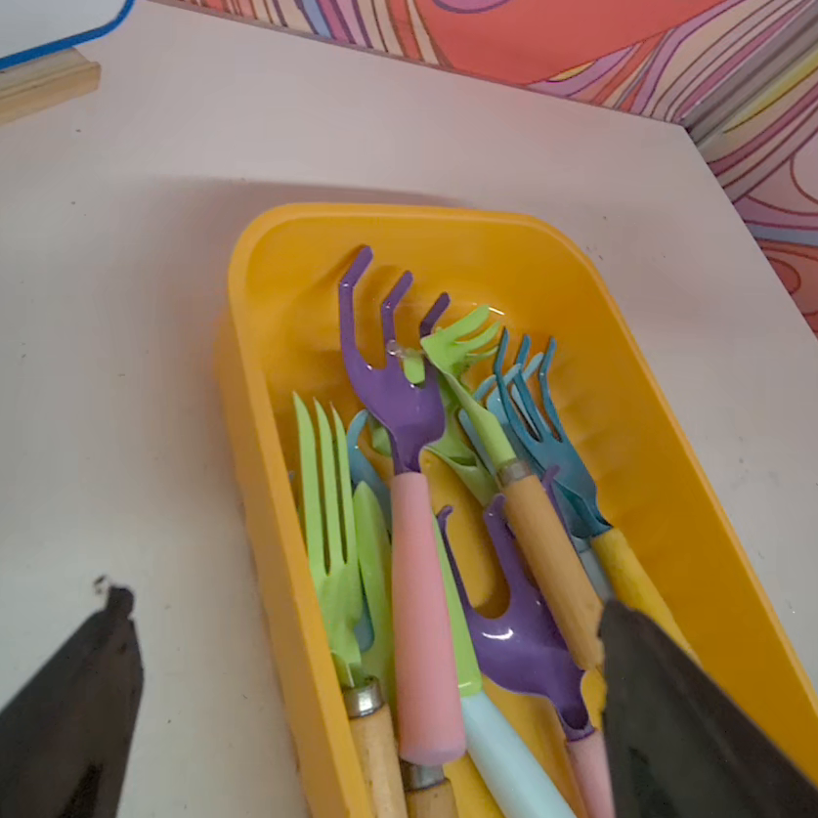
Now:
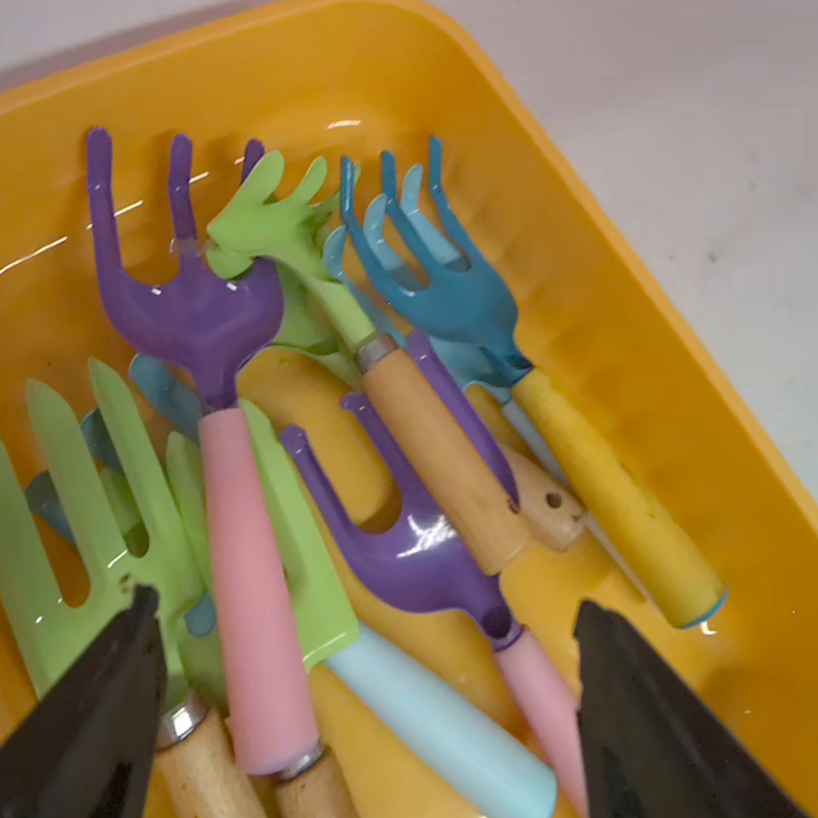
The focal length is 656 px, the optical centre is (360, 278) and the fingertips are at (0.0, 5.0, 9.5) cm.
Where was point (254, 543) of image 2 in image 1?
[433, 578]
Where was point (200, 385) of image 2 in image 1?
[397, 451]
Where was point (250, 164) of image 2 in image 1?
[439, 309]
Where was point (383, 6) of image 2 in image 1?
[542, 235]
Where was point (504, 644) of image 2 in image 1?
[579, 735]
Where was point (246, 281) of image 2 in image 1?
[422, 390]
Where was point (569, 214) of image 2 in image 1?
[653, 420]
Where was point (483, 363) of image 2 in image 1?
[574, 513]
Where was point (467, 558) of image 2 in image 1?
[558, 654]
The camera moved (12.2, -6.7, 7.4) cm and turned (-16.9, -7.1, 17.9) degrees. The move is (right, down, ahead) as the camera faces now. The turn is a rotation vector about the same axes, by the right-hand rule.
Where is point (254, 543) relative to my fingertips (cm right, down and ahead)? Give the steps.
In image 1: (433, 578)
Lens distortion: small
Without the rotation = (433, 578) rotated by (16.9, 7.1, -17.9) degrees = (563, 328)
Shift in x = 563 - 254 = 309 px
Pixels from centre = 563 - 360 = 203 px
Depth = (focal length · move right - pixels from centre · move ahead) / shift = (656 · 12.2 - 203 · 7.4) / 309 = (8003.2 - 1502.2) / 309 = 6501 / 309 = 21.0 cm
Right of the camera ≈ -3.4 cm
Down from the camera ≈ 8.0 cm
Offset = (right, down, depth) - fingertips = (-3.4, 8.0, 21.0) - (0.0, 5.0, 9.5) = (-3.4, 3.0, 11.5) cm
Is that point where the fingertips would close? no
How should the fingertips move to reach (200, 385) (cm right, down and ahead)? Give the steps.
In image 1: (397, 451)
Lens distortion: small
Without the rotation = (397, 451) rotated by (16.9, 7.1, -17.9) degrees = (498, 226)
Shift in x = 498 - 200 = 298 px
Pixels from centre = 498 - 360 = 138 px
Depth = (focal length · move right - pixels from centre · move ahead) / shift = (656 · 12.2 - 138 · 7.4) / 298 = (8003.2 - 1021.2) / 298 = 6982 / 298 = 23.4 cm
Right of the camera ≈ -5.7 cm
Down from the camera ≈ 3.6 cm
Offset = (right, down, depth) - fingertips = (-5.7, 3.6, 23.4) - (0.0, 5.0, 9.5) = (-5.7, -1.4, 13.9) cm
Is that point where the fingertips would close? no
